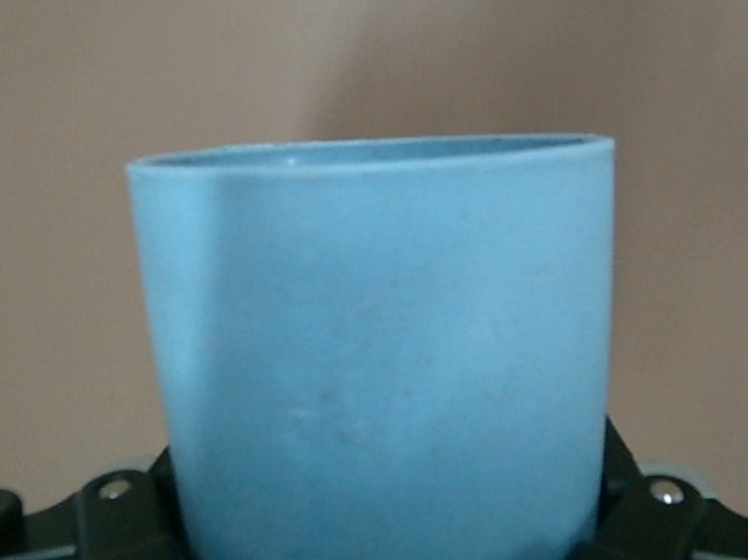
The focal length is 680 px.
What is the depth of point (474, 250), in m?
0.09
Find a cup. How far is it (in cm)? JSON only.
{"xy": [380, 313], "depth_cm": 8.4}
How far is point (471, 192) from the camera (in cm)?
8.5
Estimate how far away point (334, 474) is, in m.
0.09
